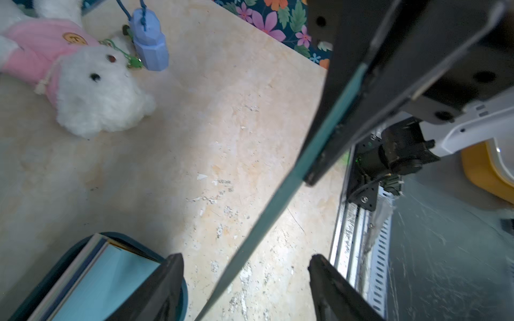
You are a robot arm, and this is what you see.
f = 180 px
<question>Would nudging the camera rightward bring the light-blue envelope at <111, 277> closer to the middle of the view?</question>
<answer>no</answer>
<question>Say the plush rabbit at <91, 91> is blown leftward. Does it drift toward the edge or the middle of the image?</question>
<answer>the edge</answer>
